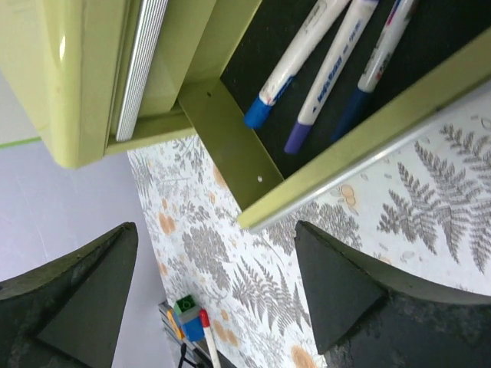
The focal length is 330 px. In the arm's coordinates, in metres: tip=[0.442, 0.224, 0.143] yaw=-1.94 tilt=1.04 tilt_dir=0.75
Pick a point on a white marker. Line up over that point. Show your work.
White marker: at (278, 80)
Going straight down, the gripper lands at: (325, 186)
Gap right in the image: about -0.077 m
Gap up in the image: about 0.042 m
Image right, in the arm's axes = (cos(yaw), sin(yaw)) = (cos(-1.94), sin(-1.94)) = (-0.361, -0.933)
Image up, in the arm's axes = (-sin(yaw), cos(yaw)) = (0.933, -0.361)
Move = gap right * image right + gap up * image up = -0.077 * (-0.361, -0.933) + 0.042 * (0.933, -0.361) = (0.067, 0.057) m
Target = tip + move = (0.442, 0.224) + (0.067, 0.057) = (0.509, 0.281) m
Distance to move = sqrt(0.067^2 + 0.057^2) = 0.088 m
Lined up already (within 0.02 m)? 0.088 >= 0.02, so no
